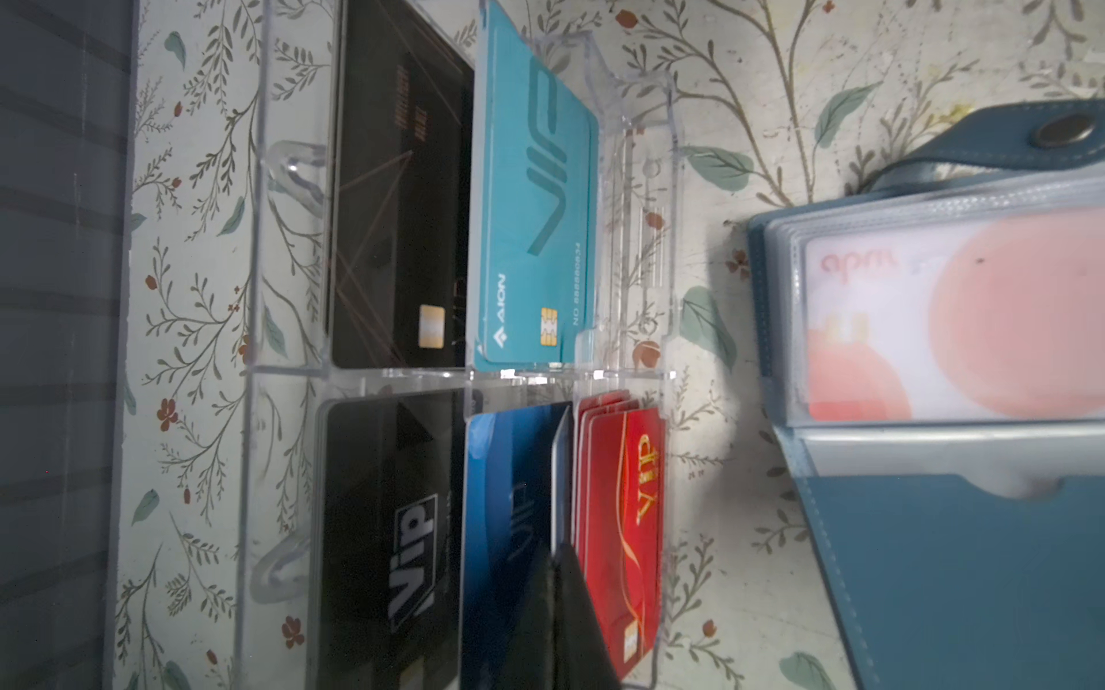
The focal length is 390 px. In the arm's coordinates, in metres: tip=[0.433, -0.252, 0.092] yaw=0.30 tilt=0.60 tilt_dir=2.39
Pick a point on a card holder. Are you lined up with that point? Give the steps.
Card holder: at (957, 568)
Where the gripper would land if lowered straight down: (571, 535)
Gap right in the image ≈ 0.096 m
Gap up in the image ≈ -0.001 m
Image right, in the arm's axes = (cos(yaw), sin(yaw)) = (cos(0.30), sin(0.30)) = (0.955, 0.296)
Image up, in the arm's axes = (-sin(yaw), cos(yaw)) = (-0.296, 0.955)
Move = gap right · image right + gap up · image up = 0.096 · (0.955, 0.296) + (-0.001) · (-0.296, 0.955) = (0.092, 0.027) m
Target = tip + move = (0.433, -0.252) + (0.092, 0.027) = (0.525, -0.225) m
Distance to move = √(0.092² + 0.027²) = 0.096 m
Lined up (within 0.02 m)? 0.096 ≥ 0.02, so no
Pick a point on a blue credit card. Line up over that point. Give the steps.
Blue credit card: at (561, 478)
Where the gripper would land if lowered straight down: (571, 535)
Gap right in the image ≈ -0.003 m
Gap up in the image ≈ 0.014 m
Image right, in the arm's axes = (cos(yaw), sin(yaw)) = (cos(0.30), sin(0.30)) = (0.955, 0.296)
Image up, in the arm's axes = (-sin(yaw), cos(yaw)) = (-0.296, 0.955)
Move = gap right · image right + gap up · image up = -0.003 · (0.955, 0.296) + 0.014 · (-0.296, 0.955) = (-0.007, 0.012) m
Target = tip + move = (0.433, -0.252) + (-0.007, 0.012) = (0.426, -0.240) m
Distance to move = √((-0.007)² + 0.012²) = 0.014 m
Lined up before the move (within 0.02 m)? 0.014 < 0.02, so yes
